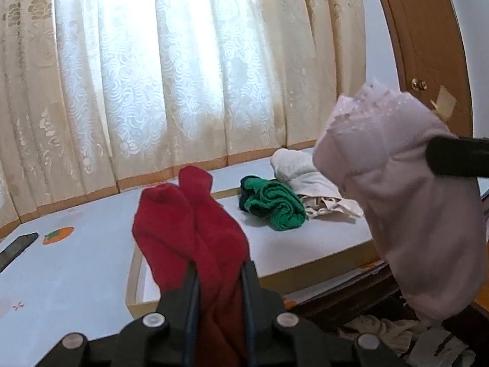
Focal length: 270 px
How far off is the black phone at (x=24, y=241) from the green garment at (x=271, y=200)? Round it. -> Roughly 52 cm
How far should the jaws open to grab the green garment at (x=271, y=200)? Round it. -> Roughly 5 cm
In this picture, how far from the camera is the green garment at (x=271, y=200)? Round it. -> Roughly 33 cm
